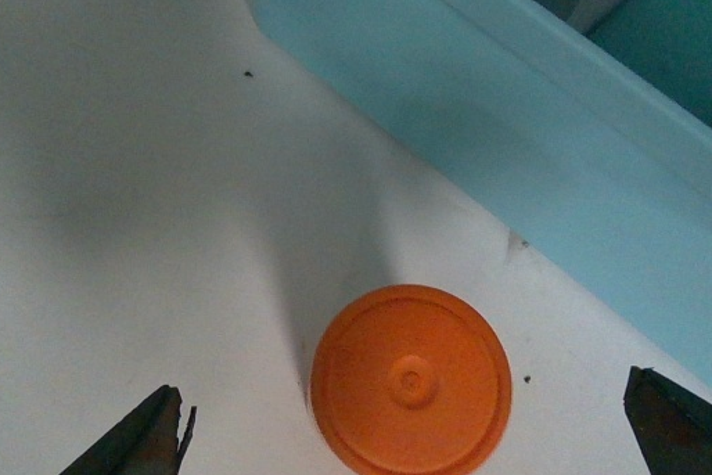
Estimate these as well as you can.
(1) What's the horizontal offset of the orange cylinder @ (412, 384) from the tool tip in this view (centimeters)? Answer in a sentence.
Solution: Laterally, the orange cylinder @ (412, 384) lies away from the gripper tips by 0.9 cm to the right.
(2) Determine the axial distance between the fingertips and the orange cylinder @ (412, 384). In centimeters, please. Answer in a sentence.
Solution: The approach depth from the fingertips to the orange cylinder @ (412, 384) is about 1.7 cm.
